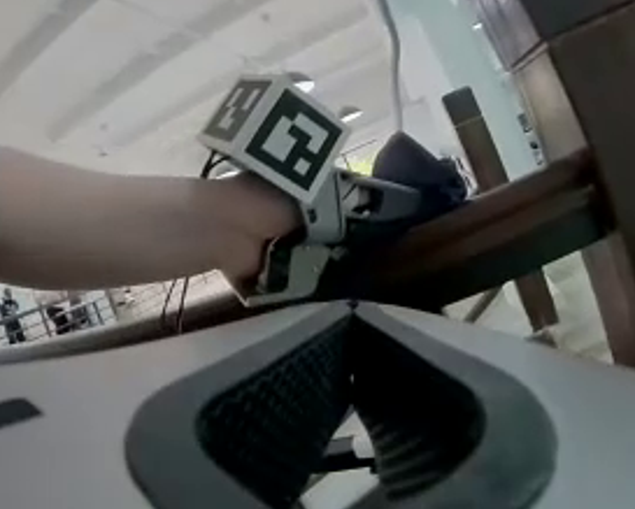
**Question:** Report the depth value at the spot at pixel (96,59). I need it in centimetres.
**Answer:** 351.0 cm

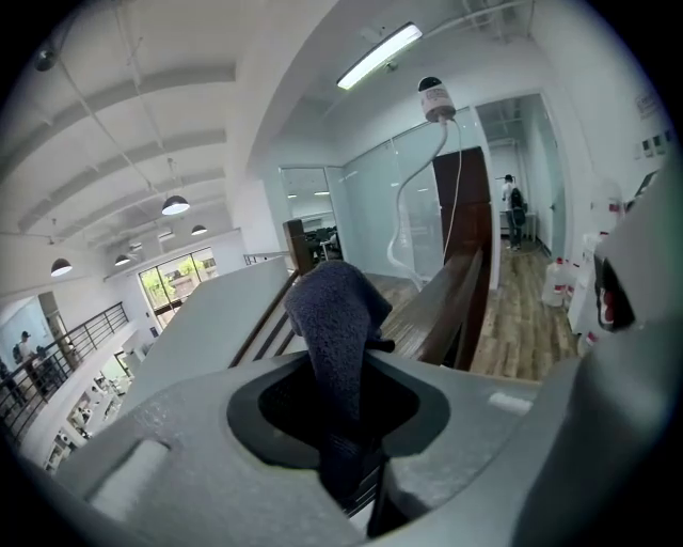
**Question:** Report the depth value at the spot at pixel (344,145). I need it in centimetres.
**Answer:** 276.0 cm

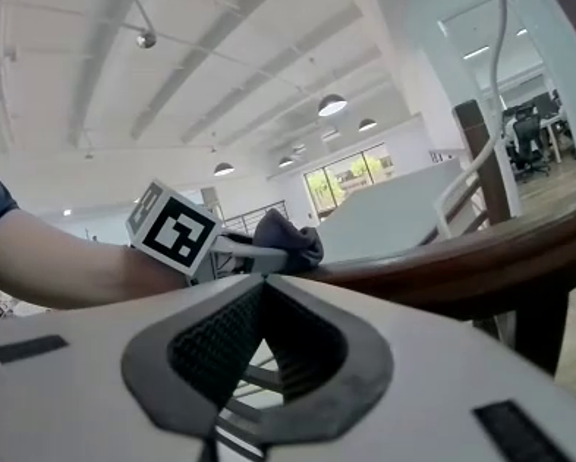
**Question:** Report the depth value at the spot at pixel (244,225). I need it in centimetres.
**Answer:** 605.9 cm

